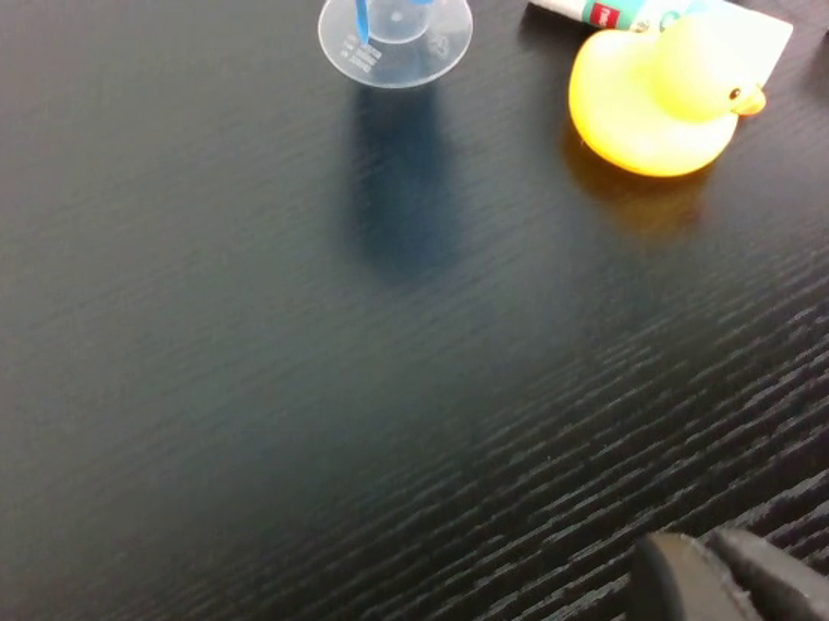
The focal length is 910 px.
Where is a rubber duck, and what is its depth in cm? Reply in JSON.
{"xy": [657, 98], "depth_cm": 25.8}
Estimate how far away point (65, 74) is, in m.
0.31
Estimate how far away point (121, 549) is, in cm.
23.1
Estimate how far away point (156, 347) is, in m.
0.26
